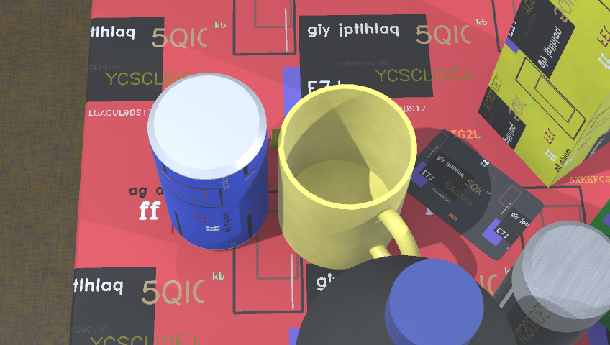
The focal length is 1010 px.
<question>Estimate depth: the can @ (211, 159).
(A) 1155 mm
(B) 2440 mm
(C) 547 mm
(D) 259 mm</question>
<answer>C</answer>
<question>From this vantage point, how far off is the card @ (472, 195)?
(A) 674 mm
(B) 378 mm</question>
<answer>A</answer>
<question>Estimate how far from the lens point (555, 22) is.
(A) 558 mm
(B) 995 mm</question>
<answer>A</answer>
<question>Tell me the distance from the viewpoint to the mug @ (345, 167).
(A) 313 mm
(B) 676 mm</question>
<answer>B</answer>
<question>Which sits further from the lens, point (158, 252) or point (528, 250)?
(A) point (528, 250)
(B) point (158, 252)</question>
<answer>B</answer>
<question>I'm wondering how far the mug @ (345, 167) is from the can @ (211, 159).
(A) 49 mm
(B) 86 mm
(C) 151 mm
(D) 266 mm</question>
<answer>C</answer>
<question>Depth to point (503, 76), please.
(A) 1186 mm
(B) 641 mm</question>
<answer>B</answer>
